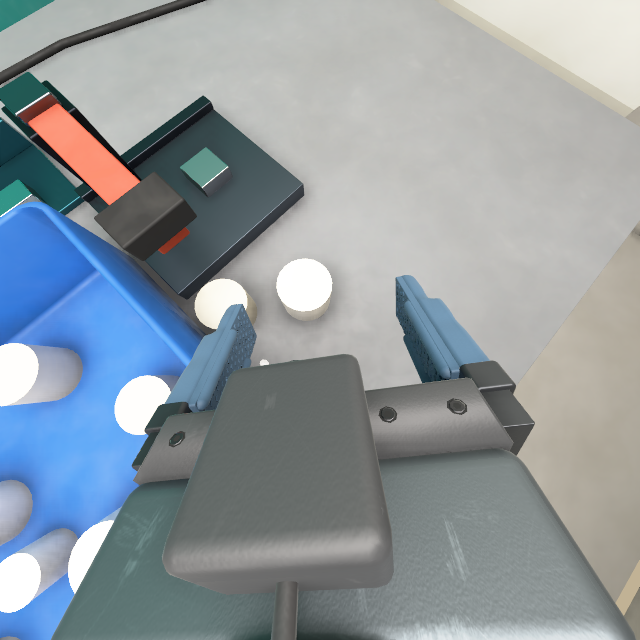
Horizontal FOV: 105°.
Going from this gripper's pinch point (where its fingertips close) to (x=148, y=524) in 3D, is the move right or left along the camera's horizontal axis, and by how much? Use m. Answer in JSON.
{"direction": "left", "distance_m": 0.039}

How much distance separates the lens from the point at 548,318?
1.140 feet

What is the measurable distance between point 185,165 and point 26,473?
0.437 metres

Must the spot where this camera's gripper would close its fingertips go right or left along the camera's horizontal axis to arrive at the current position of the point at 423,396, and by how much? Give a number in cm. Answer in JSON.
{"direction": "right", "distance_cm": 2.8}

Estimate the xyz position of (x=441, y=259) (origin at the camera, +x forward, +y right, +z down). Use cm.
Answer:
(36.6, 18.2, -9.1)

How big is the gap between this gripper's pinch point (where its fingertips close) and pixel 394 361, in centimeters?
21.2

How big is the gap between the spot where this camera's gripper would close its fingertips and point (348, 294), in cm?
20.1

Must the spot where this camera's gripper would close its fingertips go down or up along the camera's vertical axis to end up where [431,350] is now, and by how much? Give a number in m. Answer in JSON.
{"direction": "down", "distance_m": 0.019}

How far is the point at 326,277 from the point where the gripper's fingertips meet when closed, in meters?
0.149

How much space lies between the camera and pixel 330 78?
0.440 metres

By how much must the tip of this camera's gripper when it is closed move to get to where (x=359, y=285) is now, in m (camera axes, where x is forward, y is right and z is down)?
(0.198, 0.057, -0.043)

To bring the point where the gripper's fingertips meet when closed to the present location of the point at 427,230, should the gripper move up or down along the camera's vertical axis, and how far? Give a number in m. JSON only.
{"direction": "up", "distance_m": 0.130}

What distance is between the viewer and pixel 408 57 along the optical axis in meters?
0.452

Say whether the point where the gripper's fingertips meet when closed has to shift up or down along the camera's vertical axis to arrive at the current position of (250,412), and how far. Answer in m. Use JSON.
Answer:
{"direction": "down", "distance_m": 0.025}

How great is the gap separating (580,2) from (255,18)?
563 millimetres

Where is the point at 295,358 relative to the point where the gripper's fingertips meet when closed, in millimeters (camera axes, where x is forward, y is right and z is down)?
(175, -34, 60)

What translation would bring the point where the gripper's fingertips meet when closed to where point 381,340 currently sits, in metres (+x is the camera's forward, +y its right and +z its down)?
(0.181, 0.085, 0.036)

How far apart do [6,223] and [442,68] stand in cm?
67.9

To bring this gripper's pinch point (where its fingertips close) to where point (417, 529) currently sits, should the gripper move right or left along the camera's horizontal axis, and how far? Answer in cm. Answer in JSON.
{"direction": "right", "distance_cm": 1.8}

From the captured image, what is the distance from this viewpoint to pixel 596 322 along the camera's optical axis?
1120mm
